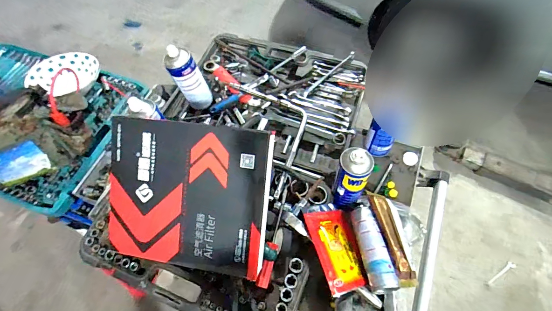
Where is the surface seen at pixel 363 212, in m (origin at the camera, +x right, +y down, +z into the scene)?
(0.182, 0.118, 0.639)

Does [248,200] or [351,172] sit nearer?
[248,200]

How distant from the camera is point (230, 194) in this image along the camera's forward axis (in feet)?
1.738

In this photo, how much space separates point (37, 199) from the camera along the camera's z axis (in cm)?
80.5

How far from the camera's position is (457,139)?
157.3 centimetres

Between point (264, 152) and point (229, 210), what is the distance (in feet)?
0.390

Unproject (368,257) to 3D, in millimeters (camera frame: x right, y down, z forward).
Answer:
(177, 195, 591)

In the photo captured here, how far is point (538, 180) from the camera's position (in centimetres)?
215.1

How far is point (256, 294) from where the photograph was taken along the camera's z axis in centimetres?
58.9

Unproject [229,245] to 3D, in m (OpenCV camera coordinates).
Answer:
(-0.082, 0.159, 0.539)

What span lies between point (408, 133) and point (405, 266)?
141.9 centimetres

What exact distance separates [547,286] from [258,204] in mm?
1579

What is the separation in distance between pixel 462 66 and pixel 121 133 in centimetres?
164.7

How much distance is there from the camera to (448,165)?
166.0 cm

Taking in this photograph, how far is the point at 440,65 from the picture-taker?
1.661 metres

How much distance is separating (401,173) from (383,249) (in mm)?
225

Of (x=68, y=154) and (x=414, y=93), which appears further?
(x=414, y=93)

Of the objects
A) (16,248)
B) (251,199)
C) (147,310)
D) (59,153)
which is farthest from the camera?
(16,248)

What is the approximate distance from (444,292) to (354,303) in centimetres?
112.7

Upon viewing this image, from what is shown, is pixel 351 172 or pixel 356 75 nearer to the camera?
pixel 351 172

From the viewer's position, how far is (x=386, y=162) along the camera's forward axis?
29.67 inches

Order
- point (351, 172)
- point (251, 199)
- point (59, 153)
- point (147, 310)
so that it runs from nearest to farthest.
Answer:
point (251, 199)
point (351, 172)
point (59, 153)
point (147, 310)

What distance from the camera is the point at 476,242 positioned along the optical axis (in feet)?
4.923
